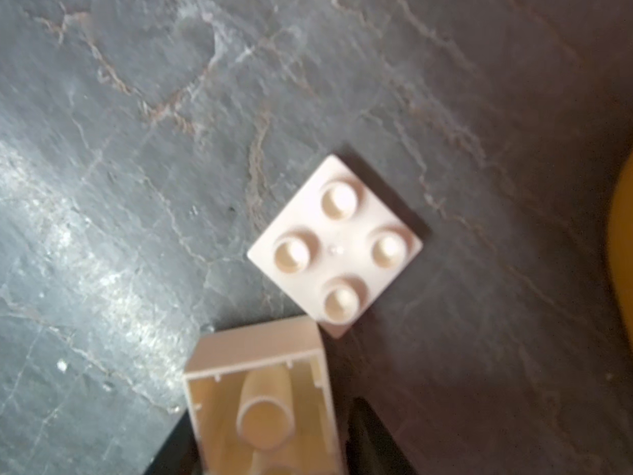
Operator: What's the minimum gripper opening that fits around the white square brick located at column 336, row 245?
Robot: Approximately 1.2 in.
